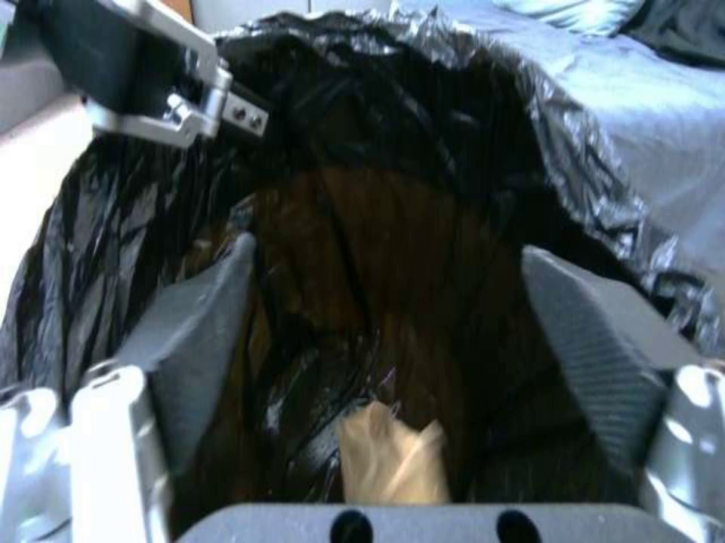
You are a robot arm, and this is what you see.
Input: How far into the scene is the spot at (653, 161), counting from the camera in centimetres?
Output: Approximately 48.8 centimetres
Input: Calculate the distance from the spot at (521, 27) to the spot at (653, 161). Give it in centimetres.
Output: Approximately 59.2 centimetres
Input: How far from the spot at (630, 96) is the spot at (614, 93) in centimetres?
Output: Approximately 2.0 centimetres
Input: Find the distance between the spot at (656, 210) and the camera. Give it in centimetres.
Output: Approximately 51.6 centimetres
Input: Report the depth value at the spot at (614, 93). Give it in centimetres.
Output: Approximately 51.0 centimetres
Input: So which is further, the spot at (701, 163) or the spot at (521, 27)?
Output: The spot at (521, 27)
